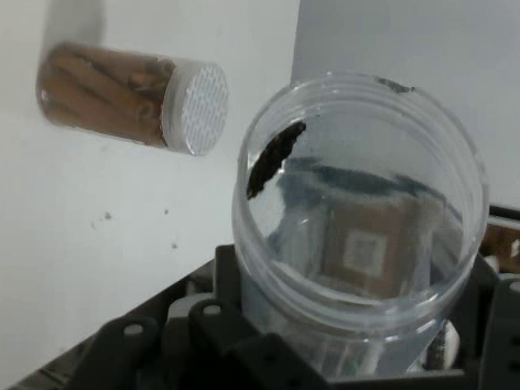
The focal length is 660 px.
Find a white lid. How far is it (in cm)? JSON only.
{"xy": [195, 99], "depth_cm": 43.2}
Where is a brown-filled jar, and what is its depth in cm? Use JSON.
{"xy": [151, 99], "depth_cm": 43.2}
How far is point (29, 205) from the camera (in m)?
0.486
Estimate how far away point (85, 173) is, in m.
0.539
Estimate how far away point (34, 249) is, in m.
0.502
